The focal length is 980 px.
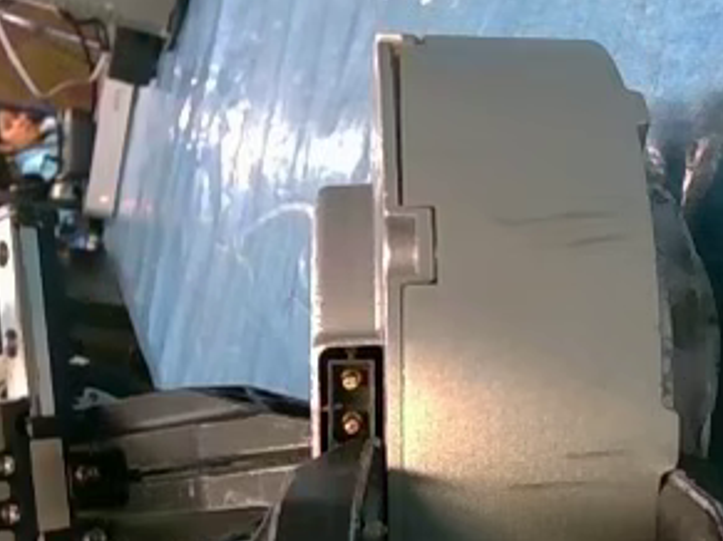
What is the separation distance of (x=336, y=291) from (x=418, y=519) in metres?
0.029

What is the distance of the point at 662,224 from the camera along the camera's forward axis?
0.343ft

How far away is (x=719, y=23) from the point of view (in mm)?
136

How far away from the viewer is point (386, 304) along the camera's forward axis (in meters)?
0.092

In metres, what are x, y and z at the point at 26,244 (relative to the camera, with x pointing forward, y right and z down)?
(0.194, -0.065, -0.005)

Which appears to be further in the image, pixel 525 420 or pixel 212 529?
pixel 212 529

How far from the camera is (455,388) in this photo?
8.9 cm

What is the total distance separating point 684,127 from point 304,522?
3.55 inches

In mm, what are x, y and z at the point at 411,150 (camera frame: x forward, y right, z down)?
(98, 5, -11)

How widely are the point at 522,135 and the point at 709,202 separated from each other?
0.047 metres

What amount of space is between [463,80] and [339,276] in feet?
0.081

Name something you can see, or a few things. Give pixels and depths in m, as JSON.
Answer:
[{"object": "housing", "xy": [530, 380], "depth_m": 0.088}]

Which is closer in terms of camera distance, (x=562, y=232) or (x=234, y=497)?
(x=562, y=232)

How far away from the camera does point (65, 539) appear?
0.182 metres

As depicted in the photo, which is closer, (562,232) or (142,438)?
(562,232)

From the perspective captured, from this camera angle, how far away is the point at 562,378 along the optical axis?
8.8cm

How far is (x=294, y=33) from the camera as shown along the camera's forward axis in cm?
39.8

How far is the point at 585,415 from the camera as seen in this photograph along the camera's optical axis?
87 millimetres
